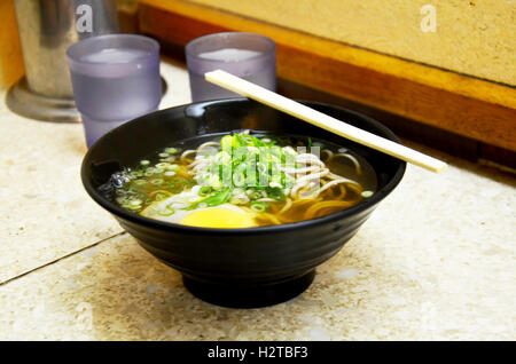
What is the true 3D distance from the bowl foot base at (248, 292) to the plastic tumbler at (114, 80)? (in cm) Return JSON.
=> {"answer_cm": 25}
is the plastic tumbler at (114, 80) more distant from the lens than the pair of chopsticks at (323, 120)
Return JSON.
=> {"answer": true}
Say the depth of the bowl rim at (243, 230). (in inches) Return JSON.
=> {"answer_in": 20}
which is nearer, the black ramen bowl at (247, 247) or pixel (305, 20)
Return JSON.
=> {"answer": "black ramen bowl at (247, 247)"}
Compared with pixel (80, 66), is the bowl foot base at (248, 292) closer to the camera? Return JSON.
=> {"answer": true}
